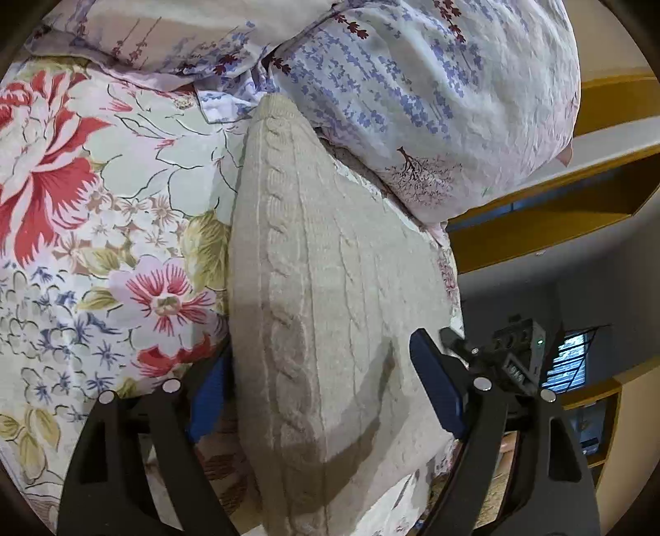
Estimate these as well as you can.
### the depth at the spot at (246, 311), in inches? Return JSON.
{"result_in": 3.7}

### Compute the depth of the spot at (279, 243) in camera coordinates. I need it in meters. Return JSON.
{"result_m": 0.103}

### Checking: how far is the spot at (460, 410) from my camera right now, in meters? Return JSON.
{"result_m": 0.066}

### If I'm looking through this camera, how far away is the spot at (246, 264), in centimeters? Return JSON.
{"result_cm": 10.0}

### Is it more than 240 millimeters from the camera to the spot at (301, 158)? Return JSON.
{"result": false}

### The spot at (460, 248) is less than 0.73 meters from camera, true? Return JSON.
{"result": false}

